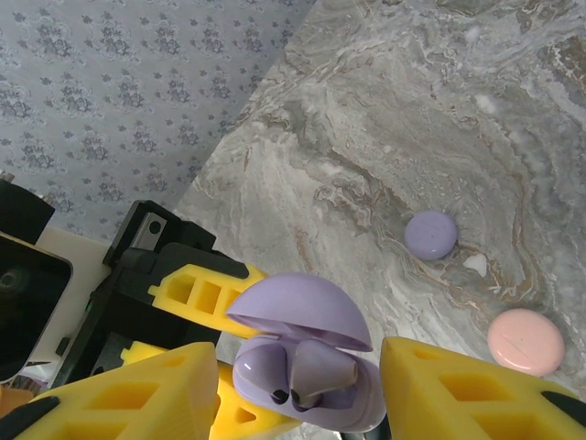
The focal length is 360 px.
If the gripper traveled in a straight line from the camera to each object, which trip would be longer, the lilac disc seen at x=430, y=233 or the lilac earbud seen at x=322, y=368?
the lilac disc
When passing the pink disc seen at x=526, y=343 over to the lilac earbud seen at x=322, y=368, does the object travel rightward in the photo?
no
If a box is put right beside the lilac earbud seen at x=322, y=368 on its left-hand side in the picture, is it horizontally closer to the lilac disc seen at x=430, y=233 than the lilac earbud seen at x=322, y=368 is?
no
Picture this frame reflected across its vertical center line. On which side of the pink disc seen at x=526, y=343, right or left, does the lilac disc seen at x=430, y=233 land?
right
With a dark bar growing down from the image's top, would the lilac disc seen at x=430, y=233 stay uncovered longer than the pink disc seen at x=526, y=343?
no
